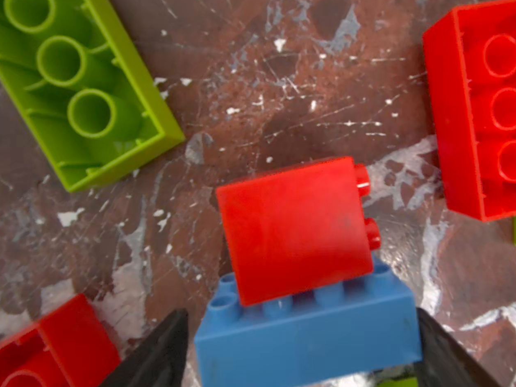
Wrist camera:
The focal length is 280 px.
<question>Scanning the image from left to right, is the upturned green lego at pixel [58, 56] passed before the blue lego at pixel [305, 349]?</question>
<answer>yes</answer>
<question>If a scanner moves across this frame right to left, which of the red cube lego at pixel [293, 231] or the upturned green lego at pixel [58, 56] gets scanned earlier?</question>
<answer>the red cube lego</answer>
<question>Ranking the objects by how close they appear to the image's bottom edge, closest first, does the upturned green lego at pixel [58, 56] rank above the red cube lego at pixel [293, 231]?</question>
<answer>no</answer>
